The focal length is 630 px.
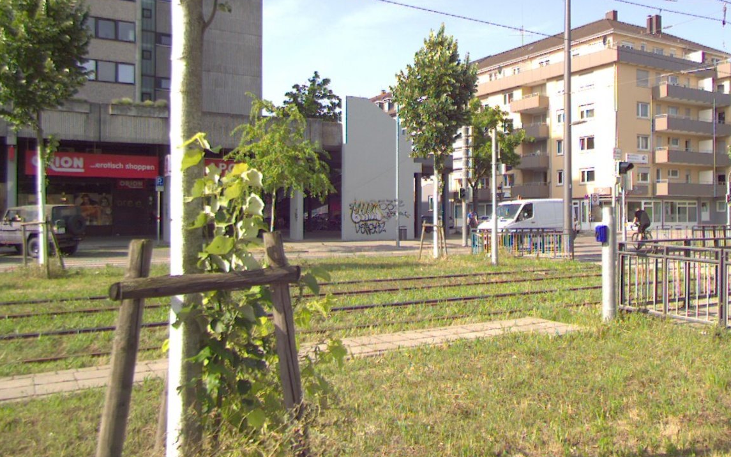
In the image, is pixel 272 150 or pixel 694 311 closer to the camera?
pixel 694 311

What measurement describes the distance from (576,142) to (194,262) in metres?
58.0

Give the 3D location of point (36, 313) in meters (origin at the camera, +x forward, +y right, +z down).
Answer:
(8.60, -4.36, 1.07)

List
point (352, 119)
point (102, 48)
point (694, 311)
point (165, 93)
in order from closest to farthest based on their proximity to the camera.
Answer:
point (165, 93)
point (694, 311)
point (352, 119)
point (102, 48)

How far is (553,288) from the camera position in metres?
10.8

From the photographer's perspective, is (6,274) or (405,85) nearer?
(6,274)

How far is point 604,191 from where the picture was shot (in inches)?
2125

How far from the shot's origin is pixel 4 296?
10.1 m

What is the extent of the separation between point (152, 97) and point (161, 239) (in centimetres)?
51

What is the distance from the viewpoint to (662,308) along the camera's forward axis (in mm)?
7445

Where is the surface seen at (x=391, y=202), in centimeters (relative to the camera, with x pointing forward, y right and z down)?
(3880, 166, -154)

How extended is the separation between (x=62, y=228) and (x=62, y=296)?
17.0 meters

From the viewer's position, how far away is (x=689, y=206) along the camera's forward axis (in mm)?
58050

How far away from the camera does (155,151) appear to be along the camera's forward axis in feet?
7.76

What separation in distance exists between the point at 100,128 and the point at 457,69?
1978 centimetres

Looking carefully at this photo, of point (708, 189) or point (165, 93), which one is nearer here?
point (165, 93)

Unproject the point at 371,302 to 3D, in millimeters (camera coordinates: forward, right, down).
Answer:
(9235, 98, 1042)

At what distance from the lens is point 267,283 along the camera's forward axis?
11848mm

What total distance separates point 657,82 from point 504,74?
15270mm

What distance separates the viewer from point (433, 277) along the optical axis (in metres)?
12.8

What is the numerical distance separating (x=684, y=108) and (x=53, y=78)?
57.9m

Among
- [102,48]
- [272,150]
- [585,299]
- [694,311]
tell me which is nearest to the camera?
[694,311]

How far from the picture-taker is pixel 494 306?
8.80 metres
